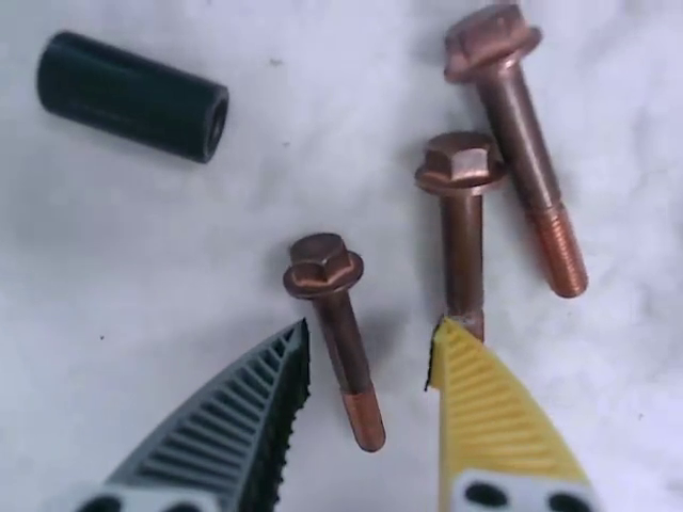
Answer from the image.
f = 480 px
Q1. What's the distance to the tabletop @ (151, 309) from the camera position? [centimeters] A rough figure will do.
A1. 15

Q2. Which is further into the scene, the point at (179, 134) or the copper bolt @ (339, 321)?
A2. copper bolt @ (339, 321)

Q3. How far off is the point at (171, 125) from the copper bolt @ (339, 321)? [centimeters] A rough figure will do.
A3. 7

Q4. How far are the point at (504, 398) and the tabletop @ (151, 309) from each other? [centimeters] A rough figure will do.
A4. 11

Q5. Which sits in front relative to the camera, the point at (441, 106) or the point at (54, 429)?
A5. point at (441, 106)

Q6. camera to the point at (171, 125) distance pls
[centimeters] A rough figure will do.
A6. 11

